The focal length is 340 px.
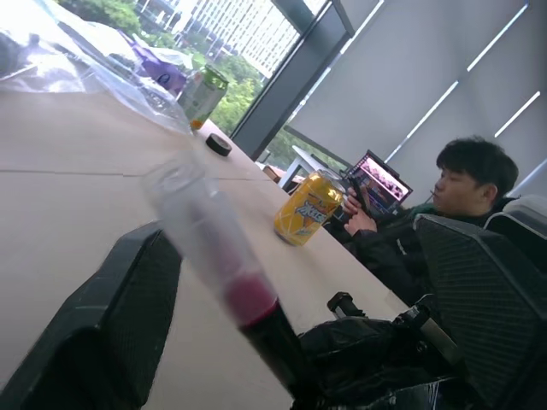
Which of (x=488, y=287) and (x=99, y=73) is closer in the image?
(x=488, y=287)

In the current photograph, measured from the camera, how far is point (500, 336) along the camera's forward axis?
0.218 ft

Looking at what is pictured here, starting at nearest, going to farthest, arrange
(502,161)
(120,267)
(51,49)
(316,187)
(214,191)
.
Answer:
(120,267) → (214,191) → (51,49) → (316,187) → (502,161)

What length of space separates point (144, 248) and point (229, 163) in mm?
554

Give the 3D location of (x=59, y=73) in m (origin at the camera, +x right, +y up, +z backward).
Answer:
(-0.227, 0.144, -0.356)

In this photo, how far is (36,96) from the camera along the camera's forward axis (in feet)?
1.13

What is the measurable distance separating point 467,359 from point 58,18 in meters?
0.56

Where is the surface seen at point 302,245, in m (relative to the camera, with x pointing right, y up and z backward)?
(0.046, -0.058, -0.533)

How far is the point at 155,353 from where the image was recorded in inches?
2.93

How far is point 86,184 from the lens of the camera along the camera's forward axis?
0.29 metres

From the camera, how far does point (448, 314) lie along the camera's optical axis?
8.5 cm

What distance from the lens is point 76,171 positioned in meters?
0.29

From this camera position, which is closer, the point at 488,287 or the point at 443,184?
the point at 488,287

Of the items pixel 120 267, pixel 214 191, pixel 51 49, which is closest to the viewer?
pixel 120 267

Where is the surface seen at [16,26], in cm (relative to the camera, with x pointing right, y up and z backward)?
(-25.3, 18.0, -33.2)

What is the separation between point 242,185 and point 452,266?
49.3cm

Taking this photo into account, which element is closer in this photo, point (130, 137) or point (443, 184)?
point (130, 137)

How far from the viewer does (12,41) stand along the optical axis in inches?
12.18

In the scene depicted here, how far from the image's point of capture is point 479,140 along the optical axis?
41.35 inches

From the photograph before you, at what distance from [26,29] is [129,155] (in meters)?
0.16

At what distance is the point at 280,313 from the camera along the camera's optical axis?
102 millimetres

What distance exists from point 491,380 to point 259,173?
2.076 ft

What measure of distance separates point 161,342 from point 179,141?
48.5cm
